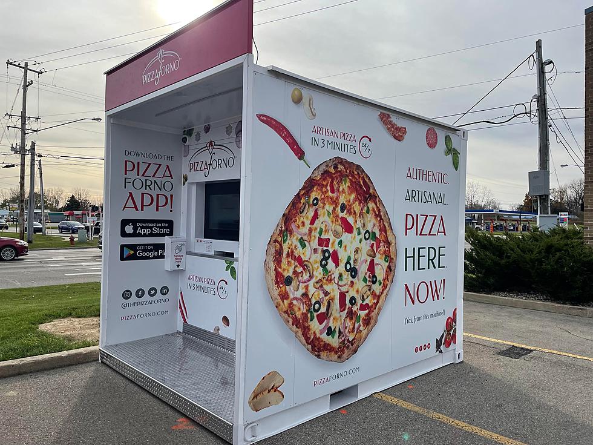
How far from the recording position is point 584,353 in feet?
19.8

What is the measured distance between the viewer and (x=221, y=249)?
5617mm

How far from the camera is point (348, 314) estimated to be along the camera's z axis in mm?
4250

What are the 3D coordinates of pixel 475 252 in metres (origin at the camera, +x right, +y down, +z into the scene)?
(4.23, 0.72, 10.74)

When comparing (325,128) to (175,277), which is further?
(175,277)

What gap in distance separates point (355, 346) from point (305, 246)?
1.19 m

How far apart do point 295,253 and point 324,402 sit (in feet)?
4.65

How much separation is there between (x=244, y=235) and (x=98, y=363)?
2.97 m

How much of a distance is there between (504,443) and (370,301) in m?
1.61

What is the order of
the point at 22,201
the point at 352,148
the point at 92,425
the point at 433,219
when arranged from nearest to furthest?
the point at 92,425 → the point at 352,148 → the point at 433,219 → the point at 22,201

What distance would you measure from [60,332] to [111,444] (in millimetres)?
3190

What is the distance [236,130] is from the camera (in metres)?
5.32

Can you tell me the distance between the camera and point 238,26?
11.5ft

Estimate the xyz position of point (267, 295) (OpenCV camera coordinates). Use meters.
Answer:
(-0.23, 0.58, 3.61)

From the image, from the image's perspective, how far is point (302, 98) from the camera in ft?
12.7

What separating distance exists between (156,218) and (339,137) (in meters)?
2.92

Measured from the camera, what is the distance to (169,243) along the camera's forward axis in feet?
19.3

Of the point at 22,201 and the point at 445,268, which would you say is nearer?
the point at 445,268

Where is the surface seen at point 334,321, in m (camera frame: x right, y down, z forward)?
(0.34, 0.90, 4.13)

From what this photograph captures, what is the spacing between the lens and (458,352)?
18.5 feet

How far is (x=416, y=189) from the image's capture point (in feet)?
16.7

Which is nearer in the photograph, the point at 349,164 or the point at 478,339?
the point at 349,164

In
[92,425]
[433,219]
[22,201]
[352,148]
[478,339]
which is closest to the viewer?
[92,425]
